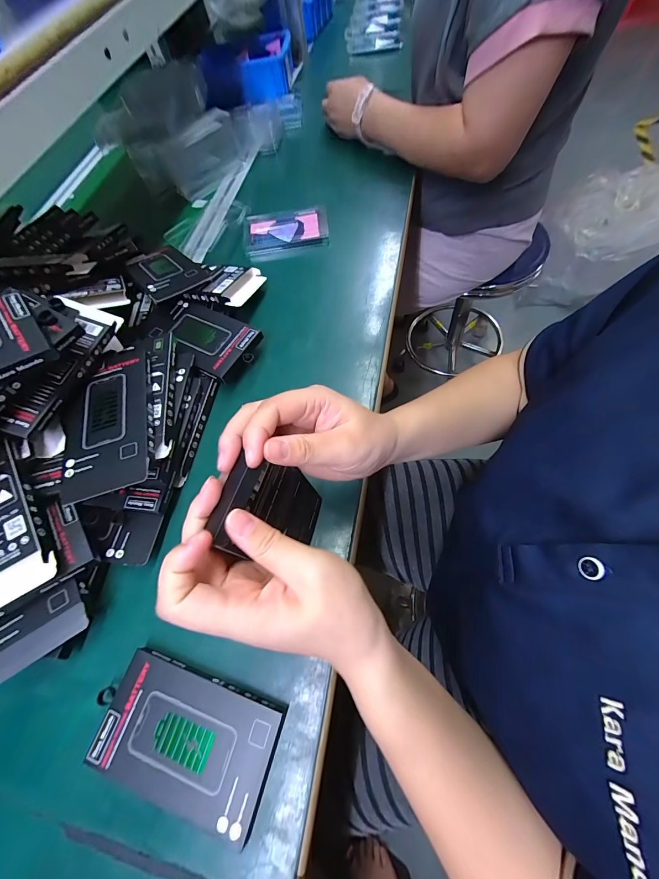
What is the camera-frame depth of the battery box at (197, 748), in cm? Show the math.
Opposite edges: (109, 707), (267, 779)
True size across the view ≈ 13.1 cm
Size in the image = √((267 - 109)² + (779 - 707)²) = 174 px
Focal length ≈ 330 px
Depth = focal length · true size / size in the image = 330 · 13.1 / 174 = 24.8 cm
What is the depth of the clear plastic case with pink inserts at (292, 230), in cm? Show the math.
Opposite edges: (245, 239), (328, 228)
True size across the view ≈ 13.0 cm
Size in the image = √((328 - 245)² + (239 - 228)²) = 84 px
Depth = focal length · true size / size in the image = 330 · 13.0 / 84 = 51.1 cm
